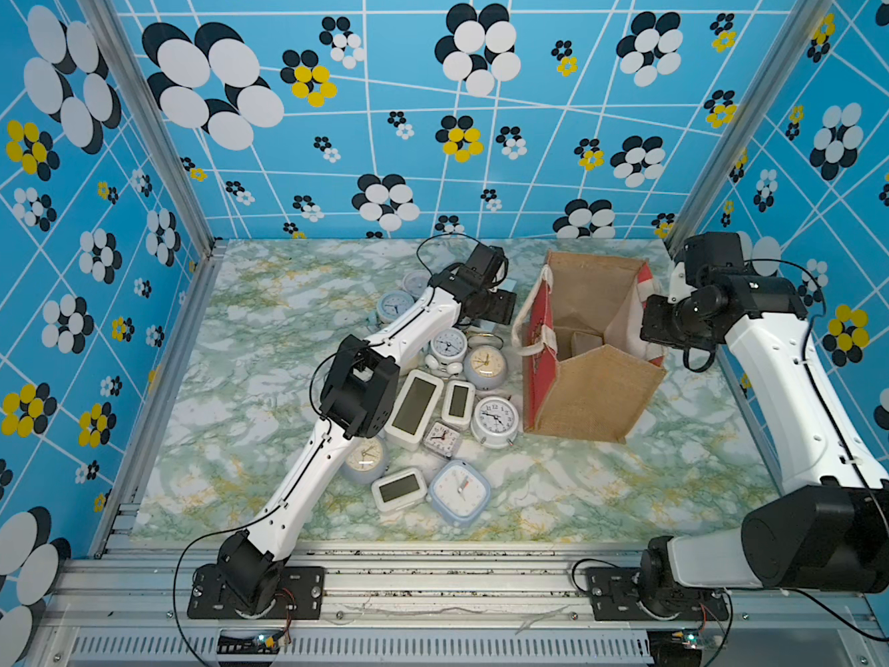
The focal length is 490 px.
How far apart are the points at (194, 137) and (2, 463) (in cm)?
67.9
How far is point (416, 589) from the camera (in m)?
0.766
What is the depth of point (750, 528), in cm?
47.5
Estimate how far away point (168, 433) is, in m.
0.919
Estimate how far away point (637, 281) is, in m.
0.886
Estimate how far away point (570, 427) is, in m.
0.896
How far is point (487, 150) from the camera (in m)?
1.081
